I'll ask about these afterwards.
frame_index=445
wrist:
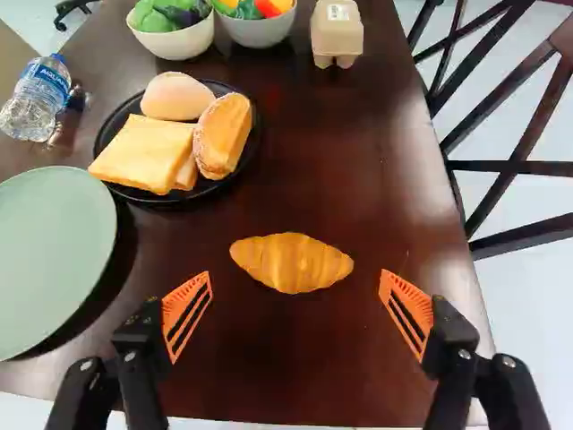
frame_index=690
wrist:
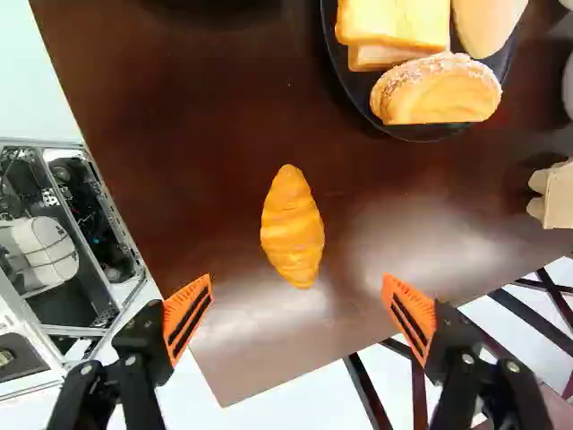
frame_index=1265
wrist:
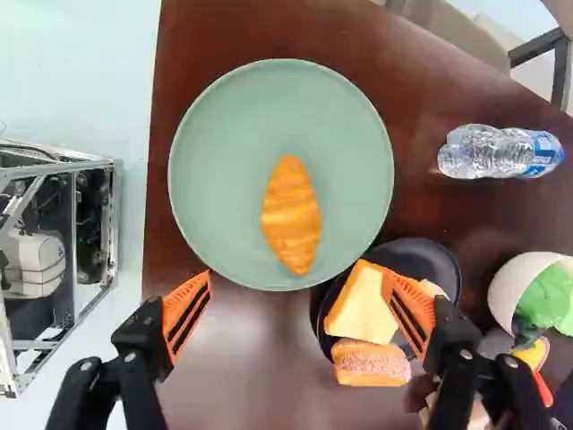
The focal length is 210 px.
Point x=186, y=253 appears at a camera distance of 254 mm.
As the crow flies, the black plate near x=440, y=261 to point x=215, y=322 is 348 mm.
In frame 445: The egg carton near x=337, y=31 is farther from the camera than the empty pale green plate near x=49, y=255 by 113 mm.
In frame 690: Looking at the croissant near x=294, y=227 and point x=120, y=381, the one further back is the croissant near x=294, y=227.
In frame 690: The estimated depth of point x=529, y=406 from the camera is 79 mm.
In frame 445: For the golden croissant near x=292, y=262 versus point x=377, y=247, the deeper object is point x=377, y=247.
